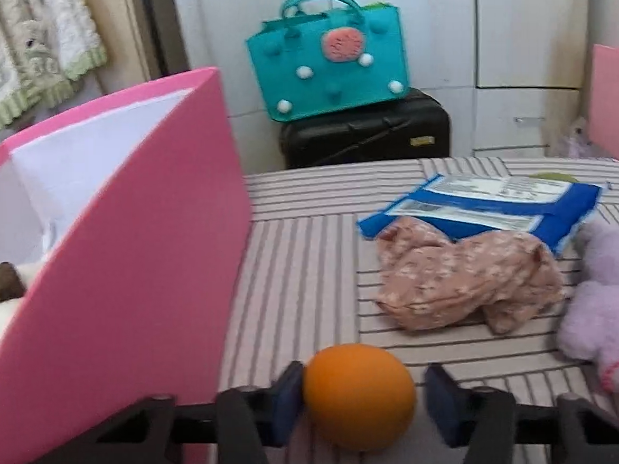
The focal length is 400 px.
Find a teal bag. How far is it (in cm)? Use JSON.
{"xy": [338, 59], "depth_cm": 65.6}
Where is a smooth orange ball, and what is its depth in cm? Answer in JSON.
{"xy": [358, 391], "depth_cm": 12.8}
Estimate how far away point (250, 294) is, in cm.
21.8
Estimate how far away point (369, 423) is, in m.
0.13
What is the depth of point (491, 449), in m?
0.07
